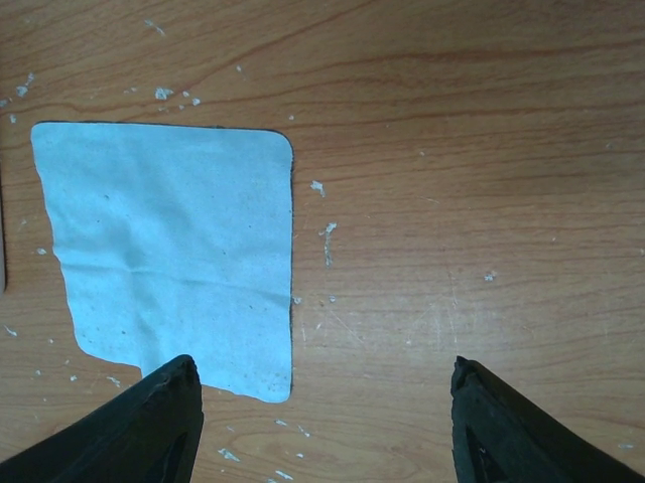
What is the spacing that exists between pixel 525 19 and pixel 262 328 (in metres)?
0.158

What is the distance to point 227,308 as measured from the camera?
190 mm

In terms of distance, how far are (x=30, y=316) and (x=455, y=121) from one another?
26.1cm

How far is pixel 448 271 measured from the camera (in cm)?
15.3

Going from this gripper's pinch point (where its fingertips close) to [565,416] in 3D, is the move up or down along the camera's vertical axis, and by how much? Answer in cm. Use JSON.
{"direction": "down", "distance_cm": 3.8}

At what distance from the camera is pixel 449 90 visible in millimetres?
134

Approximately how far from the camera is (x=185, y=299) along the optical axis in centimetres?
19.6

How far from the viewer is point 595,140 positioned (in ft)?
0.413

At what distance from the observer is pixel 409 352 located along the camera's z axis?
0.168m

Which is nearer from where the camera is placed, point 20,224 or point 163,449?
point 163,449

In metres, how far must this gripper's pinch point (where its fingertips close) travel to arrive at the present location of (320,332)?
0.083

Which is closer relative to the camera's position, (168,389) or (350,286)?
(168,389)

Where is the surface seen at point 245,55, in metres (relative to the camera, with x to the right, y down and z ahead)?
(-0.030, -0.071, 0.152)

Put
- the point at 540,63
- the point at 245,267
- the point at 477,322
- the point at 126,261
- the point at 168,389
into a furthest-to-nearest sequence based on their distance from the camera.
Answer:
the point at 126,261 → the point at 245,267 → the point at 477,322 → the point at 540,63 → the point at 168,389

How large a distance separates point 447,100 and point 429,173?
1.02 inches

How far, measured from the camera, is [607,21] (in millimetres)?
116

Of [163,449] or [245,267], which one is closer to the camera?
[163,449]

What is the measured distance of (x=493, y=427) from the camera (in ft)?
0.233

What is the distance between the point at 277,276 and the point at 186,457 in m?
0.097

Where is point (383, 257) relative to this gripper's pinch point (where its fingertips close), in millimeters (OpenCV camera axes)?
(23, -26, 63)

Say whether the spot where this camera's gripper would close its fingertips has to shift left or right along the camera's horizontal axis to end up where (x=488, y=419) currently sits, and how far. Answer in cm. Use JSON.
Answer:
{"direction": "right", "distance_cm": 3.0}

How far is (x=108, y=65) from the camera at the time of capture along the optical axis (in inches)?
6.75

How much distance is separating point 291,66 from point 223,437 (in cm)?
19.4

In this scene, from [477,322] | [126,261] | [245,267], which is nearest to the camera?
[477,322]

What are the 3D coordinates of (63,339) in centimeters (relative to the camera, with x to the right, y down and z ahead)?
(-15.5, 6.0, 23.4)

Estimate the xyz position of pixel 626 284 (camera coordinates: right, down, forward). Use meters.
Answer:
(0.106, 0.016, 0.135)

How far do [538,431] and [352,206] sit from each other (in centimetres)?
10.8
